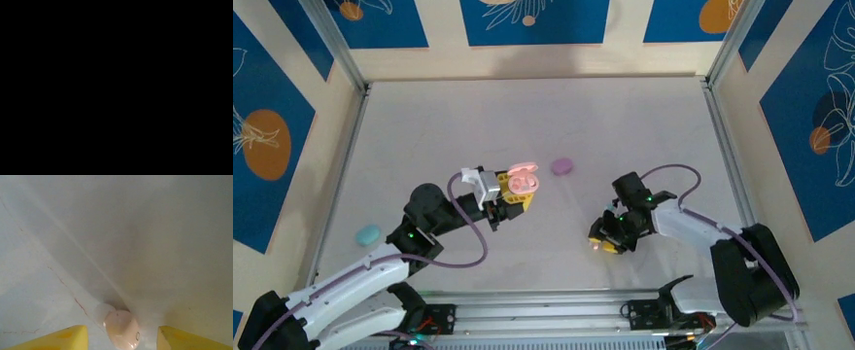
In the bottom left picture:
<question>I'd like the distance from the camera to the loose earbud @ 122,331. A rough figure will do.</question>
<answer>9 cm</answer>
